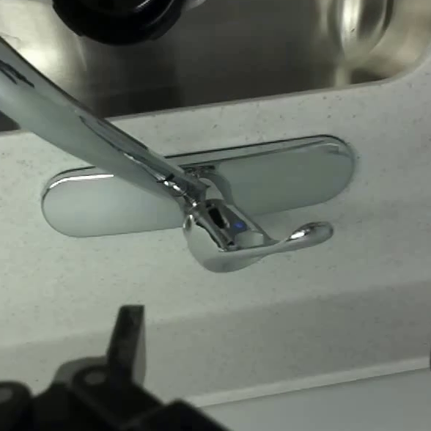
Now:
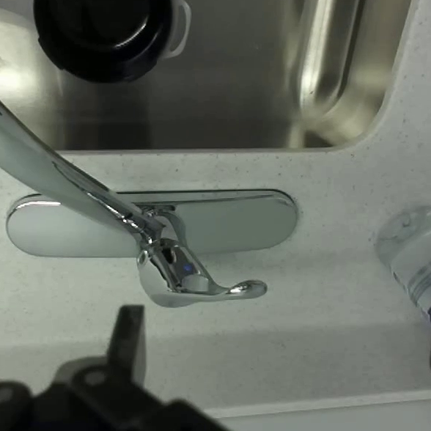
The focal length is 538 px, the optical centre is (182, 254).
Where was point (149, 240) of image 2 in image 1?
[194, 203]
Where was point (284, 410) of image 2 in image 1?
[360, 379]
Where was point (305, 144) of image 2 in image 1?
[353, 82]
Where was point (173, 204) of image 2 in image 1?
[215, 164]
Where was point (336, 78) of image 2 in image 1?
[379, 8]
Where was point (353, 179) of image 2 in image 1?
[413, 113]
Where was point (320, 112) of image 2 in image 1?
[366, 49]
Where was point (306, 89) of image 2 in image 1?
[347, 27]
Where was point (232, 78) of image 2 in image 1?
[264, 26]
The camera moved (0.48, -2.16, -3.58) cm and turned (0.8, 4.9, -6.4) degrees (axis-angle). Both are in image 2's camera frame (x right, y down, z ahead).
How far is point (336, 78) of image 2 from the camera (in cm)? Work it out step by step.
Same point in image 1: (379, 8)
Lens distortion: small
Without the rotation = (379, 8) rotated by (-0.8, -4.9, 6.4) degrees = (352, 44)
Parallax in y = 44 - 78 = -34 px
Pixels from centre = 44 - 254 = -210 px
Depth = (focal length * move down - pixels from centre * move ahead) / parallax = (538 * (-2.16) - (-210) * (-3.58)) / (-34) = (-1162.08 - 751.8) / (-34) = -1913.88 / (-34) = 56.3 cm
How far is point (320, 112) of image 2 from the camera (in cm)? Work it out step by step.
Same point in image 1: (366, 49)
Lens distortion: small
Without the rotation = (366, 49) rotated by (-0.8, -4.9, 6.4) degrees = (336, 81)
Parallax in y = 81 - 112 = -31 px
Pixels from centre = 81 - 254 = -173 px
Depth = (focal length * move down - pixels from centre * move ahead) / parallax = (538 * (-2.16) - (-173) * (-3.58)) / (-31) = (-1162.08 - 619.34) / (-31) = -1781.42 / (-31) = 57.5 cm
